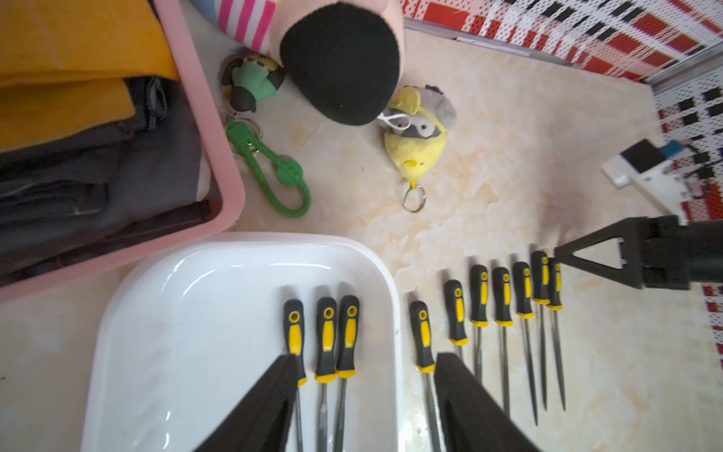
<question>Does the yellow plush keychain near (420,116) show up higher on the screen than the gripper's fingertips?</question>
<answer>Yes.</answer>
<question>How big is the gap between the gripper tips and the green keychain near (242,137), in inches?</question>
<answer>7.5 in.</answer>
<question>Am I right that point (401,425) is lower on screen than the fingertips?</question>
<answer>Yes.</answer>
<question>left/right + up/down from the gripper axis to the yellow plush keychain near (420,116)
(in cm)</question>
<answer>5.0 cm right, 6.5 cm up.</answer>
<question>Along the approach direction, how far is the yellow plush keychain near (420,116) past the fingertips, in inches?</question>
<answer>7.2 in.</answer>
